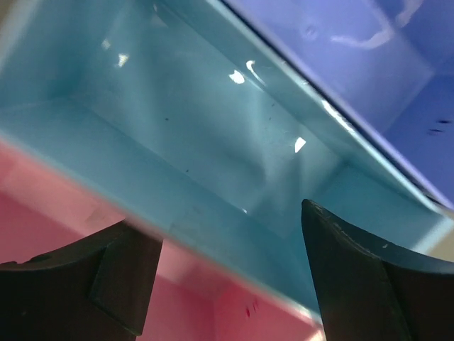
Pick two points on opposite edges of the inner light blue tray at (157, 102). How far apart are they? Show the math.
Physical span ≈ 7.4 cm
Edge pixels: (159, 232), (273, 53)
Span in pixels = √((273 - 159)² + (232 - 53)²) = 212 px
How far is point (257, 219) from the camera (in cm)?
18.6
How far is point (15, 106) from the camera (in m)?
0.10
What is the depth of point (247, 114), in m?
0.16
